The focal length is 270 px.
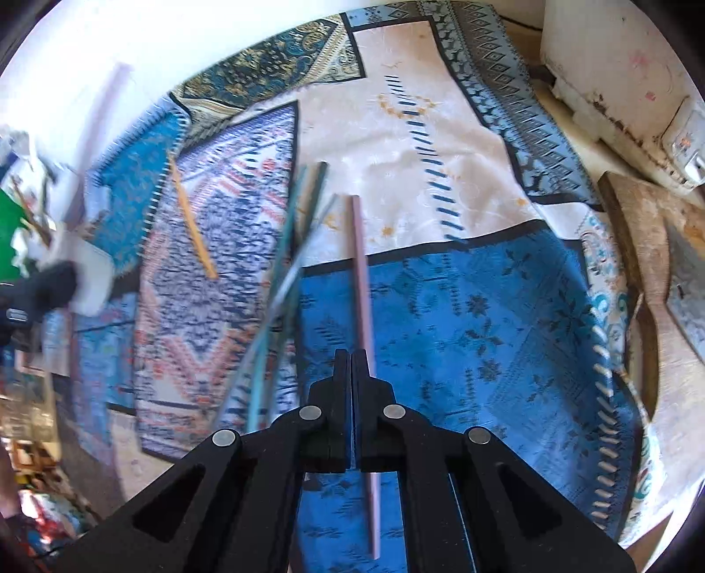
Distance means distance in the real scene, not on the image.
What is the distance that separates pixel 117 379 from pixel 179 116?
35.1 cm

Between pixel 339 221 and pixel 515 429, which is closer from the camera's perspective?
pixel 515 429

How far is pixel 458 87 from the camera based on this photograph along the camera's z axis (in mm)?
195

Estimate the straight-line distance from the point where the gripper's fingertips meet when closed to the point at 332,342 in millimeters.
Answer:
27

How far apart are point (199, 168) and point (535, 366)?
0.33m

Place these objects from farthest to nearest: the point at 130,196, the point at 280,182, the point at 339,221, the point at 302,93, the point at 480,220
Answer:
the point at 130,196
the point at 302,93
the point at 280,182
the point at 339,221
the point at 480,220

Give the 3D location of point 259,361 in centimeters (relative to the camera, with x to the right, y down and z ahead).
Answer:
(-5.3, 4.3, 15.9)

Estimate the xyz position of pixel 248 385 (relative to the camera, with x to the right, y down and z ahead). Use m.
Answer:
(-0.061, 0.059, 0.157)

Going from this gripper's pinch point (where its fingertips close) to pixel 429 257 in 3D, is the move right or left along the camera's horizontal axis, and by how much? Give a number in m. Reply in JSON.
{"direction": "right", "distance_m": 0.049}

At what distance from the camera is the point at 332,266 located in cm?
16.8

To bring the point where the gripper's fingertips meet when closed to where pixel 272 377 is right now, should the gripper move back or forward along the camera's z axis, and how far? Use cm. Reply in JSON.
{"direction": "forward", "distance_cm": 2.6}

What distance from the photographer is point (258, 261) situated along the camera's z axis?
0.591 feet

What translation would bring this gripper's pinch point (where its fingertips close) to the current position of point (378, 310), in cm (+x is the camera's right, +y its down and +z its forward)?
(1.8, -2.6, 2.4)

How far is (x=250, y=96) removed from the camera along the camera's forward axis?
0.863 ft

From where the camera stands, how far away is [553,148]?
0.506ft

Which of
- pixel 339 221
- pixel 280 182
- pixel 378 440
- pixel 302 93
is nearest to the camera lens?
pixel 378 440

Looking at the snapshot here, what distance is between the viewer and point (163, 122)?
27.5cm

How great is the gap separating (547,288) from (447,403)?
0.290 feet

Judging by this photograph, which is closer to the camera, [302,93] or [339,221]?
[339,221]

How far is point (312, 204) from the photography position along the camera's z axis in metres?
0.18

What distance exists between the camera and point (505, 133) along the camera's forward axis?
16.9cm

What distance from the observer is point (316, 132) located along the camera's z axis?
0.684 ft

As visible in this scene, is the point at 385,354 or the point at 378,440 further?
the point at 385,354

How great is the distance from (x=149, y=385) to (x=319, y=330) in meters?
0.16

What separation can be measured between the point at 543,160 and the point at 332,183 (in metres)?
0.17

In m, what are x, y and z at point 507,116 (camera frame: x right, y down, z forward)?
(0.145, -0.156, 0.173)

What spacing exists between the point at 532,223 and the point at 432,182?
71 millimetres
